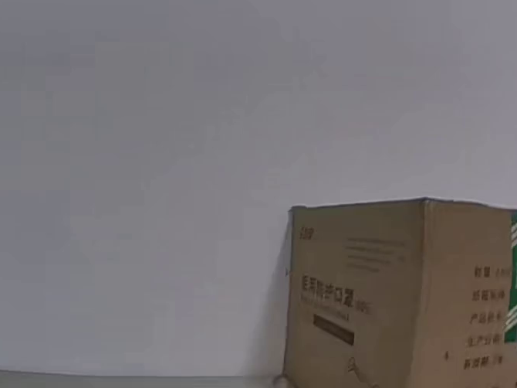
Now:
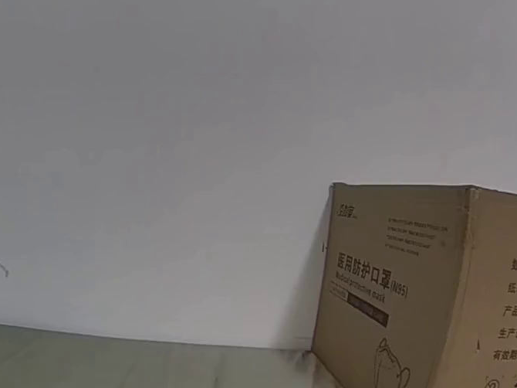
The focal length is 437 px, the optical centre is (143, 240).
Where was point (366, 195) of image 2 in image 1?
[324, 217]
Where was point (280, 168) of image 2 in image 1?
[238, 195]
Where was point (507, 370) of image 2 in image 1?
[479, 378]
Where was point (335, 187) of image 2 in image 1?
[295, 211]
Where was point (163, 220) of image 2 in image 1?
[125, 255]
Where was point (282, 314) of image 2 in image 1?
[252, 342]
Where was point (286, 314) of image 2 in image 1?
[255, 341]
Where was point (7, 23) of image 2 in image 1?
out of view
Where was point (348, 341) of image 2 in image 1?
[317, 363]
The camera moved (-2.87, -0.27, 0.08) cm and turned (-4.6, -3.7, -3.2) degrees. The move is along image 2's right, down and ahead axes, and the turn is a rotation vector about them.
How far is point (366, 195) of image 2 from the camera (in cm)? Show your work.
Match in image 1: (324, 217)
Lens distortion: too large to triangulate
Depth ≈ 97.3 cm
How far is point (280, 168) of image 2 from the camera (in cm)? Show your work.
Match in image 1: (238, 195)
Lens distortion: too large to triangulate
Depth ≈ 116.8 cm
